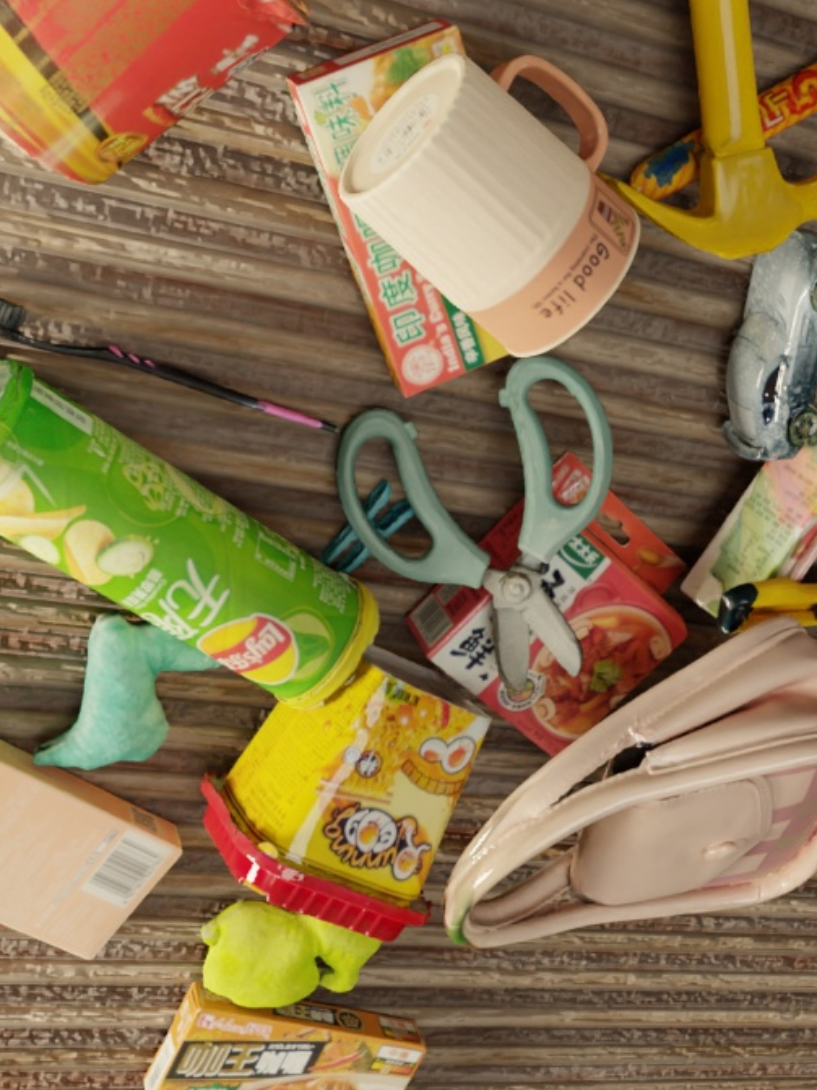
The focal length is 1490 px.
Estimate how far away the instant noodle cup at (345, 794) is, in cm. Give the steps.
Endpoints: (378, 648), (296, 912)
Real span ≈ 14.2 cm
Span in pixels = √((378 - 296)² + (912 - 648)²) = 276 px
Depth = focal length × real span / span in pixels = 1490 × 14.2 / 276 = 76.7 cm
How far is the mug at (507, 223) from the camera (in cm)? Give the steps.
Endpoints: (396, 91), (616, 292)
Real span ≈ 12.8 cm
Span in pixels = √((616 - 396)² + (292 - 91)²) = 298 px
Depth = focal length × real span / span in pixels = 1490 × 12.8 / 298 = 64.0 cm
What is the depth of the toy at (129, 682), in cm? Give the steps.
Endpoints: (150, 624), (82, 770)
Real span ≈ 8.1 cm
Span in pixels = √((150 - 82)² + (770 - 624)²) = 161 px
Depth = focal length × real span / span in pixels = 1490 × 8.1 / 161 = 75.0 cm
